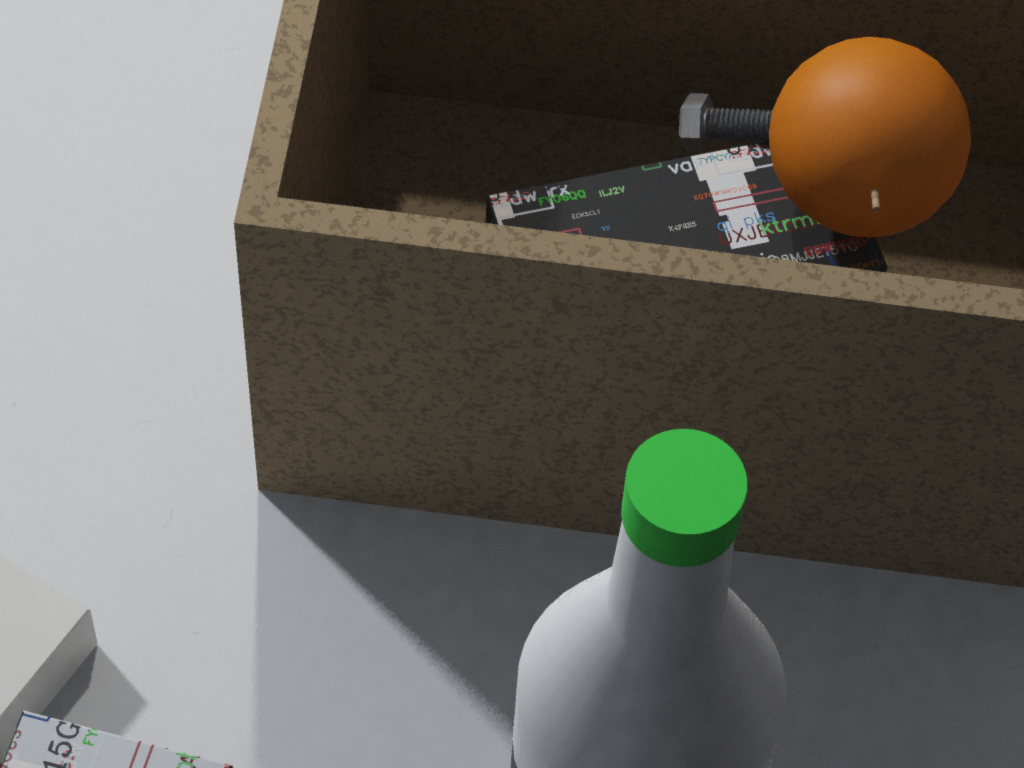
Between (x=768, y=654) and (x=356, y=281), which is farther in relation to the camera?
(x=356, y=281)

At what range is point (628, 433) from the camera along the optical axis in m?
0.96

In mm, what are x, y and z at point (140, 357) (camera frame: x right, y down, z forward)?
(-141, -10, 1055)

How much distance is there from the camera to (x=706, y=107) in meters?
1.02

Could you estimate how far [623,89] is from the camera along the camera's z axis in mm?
1102

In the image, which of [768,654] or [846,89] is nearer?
[768,654]

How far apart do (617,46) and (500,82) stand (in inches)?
2.15

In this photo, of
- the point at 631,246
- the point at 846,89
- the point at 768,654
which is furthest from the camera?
the point at 846,89

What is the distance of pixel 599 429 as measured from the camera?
3.148 feet

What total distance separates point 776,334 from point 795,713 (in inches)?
6.31

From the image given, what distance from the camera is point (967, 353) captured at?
2.925 ft

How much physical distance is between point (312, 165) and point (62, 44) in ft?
0.69

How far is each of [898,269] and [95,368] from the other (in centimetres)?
31.3

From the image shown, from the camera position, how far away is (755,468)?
0.97 metres

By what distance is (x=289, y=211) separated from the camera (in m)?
0.89

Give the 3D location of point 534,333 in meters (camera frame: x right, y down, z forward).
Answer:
(0.007, -0.017, 0.914)

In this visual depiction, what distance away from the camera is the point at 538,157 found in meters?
1.11

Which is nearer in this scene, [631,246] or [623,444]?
[631,246]

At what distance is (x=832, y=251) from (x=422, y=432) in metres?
0.16

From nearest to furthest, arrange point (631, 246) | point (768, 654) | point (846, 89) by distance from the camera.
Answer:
point (768, 654) < point (631, 246) < point (846, 89)

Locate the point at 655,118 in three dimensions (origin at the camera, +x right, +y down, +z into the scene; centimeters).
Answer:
(5.8, -10.6, 111.5)

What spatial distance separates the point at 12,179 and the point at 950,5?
371 mm

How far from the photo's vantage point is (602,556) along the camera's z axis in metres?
1.02
